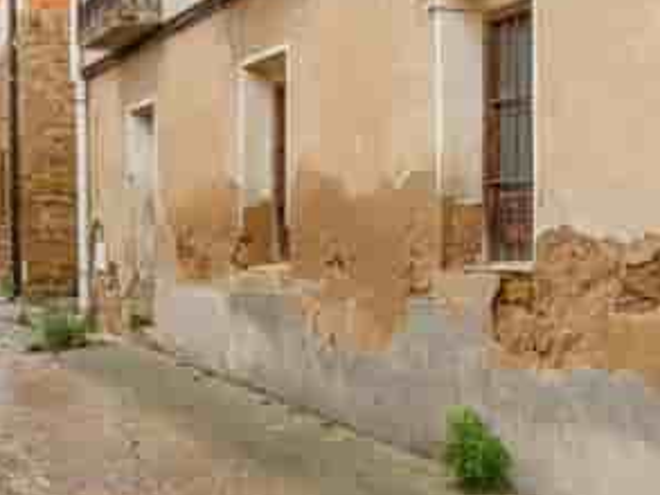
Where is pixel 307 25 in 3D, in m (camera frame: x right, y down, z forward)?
(-0.14, -1.33, 8.45)

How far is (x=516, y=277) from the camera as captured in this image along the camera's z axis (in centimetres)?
598

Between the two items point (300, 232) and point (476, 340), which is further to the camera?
point (300, 232)

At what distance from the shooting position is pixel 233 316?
996cm

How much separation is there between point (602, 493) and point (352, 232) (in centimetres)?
280

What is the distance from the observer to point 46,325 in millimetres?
13572

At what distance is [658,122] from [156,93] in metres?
7.85

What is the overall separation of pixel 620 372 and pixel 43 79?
1492 cm

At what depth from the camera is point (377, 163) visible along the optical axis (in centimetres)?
741

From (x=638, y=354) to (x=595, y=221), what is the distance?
1.86 feet

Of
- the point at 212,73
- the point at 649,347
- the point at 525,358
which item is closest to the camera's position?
the point at 649,347

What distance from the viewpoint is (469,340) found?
20.8ft

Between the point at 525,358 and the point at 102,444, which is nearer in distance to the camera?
the point at 525,358

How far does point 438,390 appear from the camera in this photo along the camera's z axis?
6.67m

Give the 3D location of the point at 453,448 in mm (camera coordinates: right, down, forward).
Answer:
(538, 871, 6140)

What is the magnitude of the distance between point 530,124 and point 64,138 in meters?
13.6

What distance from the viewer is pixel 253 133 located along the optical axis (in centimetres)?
990

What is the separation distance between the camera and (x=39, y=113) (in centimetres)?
1896

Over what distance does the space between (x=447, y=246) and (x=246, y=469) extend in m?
1.56

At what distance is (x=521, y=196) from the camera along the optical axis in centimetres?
641

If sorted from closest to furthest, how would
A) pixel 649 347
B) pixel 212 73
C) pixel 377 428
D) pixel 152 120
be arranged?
pixel 649 347 → pixel 377 428 → pixel 212 73 → pixel 152 120

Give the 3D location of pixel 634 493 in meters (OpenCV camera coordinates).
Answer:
(1.09, 0.89, 5.03)

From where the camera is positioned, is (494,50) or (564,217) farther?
(494,50)
